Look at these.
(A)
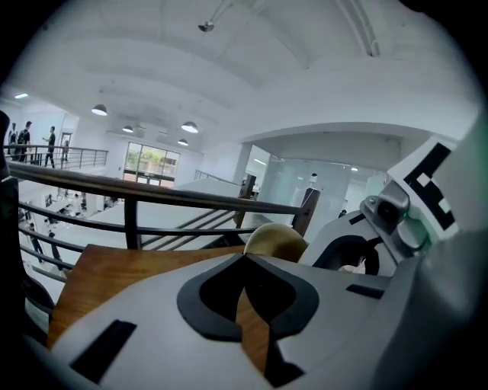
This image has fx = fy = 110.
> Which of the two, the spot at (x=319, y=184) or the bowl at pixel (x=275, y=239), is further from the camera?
The spot at (x=319, y=184) is the more distant one.
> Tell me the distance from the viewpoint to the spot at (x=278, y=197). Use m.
Estimated at 4.07 metres.
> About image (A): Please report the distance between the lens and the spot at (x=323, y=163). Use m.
It's roughly 2.89 metres from the lens.
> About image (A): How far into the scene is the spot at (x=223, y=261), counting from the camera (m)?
Estimated at 0.09 metres.
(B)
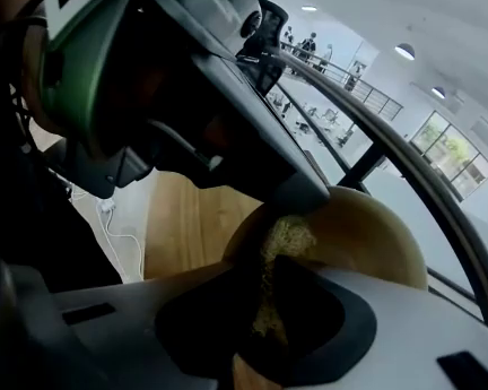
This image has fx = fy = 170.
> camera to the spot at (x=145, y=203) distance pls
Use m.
It's about 1.21 metres away.
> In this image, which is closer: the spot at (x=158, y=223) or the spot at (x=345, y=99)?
The spot at (x=158, y=223) is closer.
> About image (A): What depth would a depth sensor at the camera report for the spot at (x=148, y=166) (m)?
5.17 metres or so.
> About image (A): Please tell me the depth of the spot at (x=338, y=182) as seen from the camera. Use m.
Around 2.51 metres.
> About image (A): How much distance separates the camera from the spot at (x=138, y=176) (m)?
It's roughly 5.06 metres from the lens.
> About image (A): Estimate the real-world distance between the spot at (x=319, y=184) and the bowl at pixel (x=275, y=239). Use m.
It's about 3.56 metres.
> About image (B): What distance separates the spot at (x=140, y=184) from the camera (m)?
Approximately 1.29 metres.
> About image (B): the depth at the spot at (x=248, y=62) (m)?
Depth: 0.54 metres.
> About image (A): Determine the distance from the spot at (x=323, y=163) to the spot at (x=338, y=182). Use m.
Just about 0.72 metres.
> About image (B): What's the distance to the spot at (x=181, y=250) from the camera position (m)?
The spot at (x=181, y=250) sits about 0.37 metres away.
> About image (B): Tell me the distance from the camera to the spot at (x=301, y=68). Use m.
The camera is 0.82 metres from the spot at (x=301, y=68).
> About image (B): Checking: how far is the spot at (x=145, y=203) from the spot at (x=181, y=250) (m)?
About 1.04 metres apart.
